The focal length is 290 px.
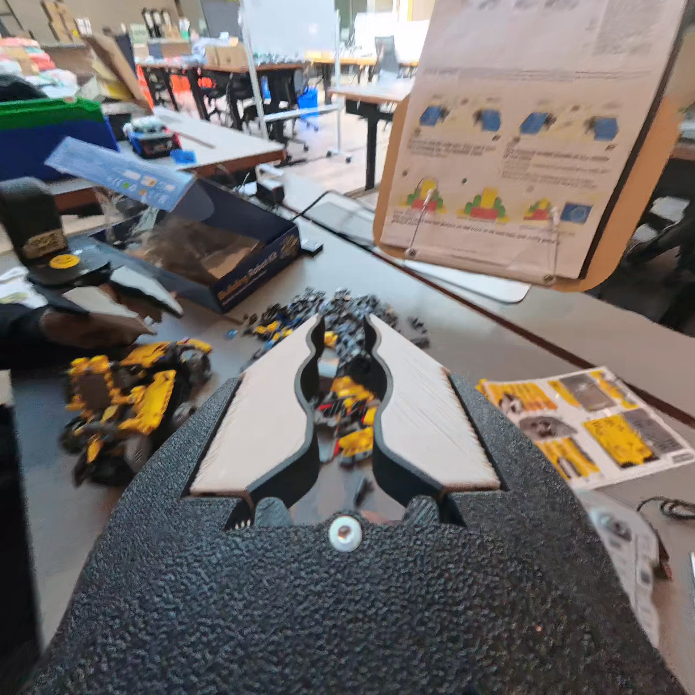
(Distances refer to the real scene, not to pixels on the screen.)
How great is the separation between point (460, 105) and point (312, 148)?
3.921 metres

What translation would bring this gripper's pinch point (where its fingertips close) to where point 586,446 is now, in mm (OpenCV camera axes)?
(258, 120, 161)

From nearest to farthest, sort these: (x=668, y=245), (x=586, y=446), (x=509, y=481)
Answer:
1. (x=509, y=481)
2. (x=586, y=446)
3. (x=668, y=245)

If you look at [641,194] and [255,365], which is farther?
[641,194]

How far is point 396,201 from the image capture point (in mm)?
452

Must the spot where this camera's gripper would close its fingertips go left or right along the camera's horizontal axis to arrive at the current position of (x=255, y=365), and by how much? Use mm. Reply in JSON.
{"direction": "left", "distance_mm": 31}

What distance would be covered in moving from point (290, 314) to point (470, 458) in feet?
1.354

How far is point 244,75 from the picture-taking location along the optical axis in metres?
2.799

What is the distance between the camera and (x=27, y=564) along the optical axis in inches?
12.68

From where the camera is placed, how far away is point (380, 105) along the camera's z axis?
2003mm

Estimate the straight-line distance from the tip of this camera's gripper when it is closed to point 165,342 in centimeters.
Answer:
33.0

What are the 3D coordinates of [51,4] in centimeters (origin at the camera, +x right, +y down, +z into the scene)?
(-416.8, -483.6, 410.7)

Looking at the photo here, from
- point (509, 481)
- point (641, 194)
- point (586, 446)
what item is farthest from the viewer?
point (641, 194)

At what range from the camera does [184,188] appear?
0.358 m

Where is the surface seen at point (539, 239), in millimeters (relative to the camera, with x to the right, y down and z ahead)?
(266, -150, 403)

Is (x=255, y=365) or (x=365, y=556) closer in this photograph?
(x=365, y=556)

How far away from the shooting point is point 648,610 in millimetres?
200

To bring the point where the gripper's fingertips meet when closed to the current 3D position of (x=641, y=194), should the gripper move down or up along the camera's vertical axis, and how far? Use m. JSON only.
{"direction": "up", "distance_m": 0.175}

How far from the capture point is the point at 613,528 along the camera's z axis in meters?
0.232

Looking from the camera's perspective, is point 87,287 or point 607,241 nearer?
point 87,287

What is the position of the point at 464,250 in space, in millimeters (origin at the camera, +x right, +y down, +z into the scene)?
(175, -144, 435)

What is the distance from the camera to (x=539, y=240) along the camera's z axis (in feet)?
1.323

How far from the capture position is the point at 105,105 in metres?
1.114

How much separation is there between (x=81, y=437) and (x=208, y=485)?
320 millimetres

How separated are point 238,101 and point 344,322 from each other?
435.0 centimetres

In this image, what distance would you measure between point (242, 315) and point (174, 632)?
0.464 meters

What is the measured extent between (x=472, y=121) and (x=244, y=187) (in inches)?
26.47
